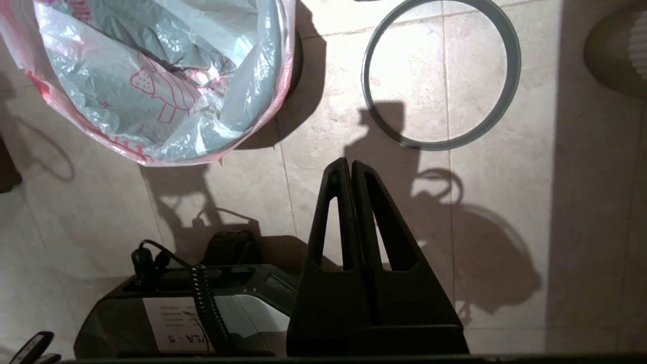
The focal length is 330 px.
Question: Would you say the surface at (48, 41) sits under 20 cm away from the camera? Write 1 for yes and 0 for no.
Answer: 0

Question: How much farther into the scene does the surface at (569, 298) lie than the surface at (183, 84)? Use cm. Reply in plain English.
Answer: Taking the surface at (183, 84) as the reference, the surface at (569, 298) is farther away by 18.8 cm.

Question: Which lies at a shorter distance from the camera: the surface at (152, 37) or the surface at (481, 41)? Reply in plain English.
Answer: Of the surface at (481, 41) and the surface at (152, 37), the one nearer the lens is the surface at (152, 37).

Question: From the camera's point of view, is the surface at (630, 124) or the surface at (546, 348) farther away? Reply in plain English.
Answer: Of the surface at (546, 348) and the surface at (630, 124), the one sitting further away is the surface at (546, 348).

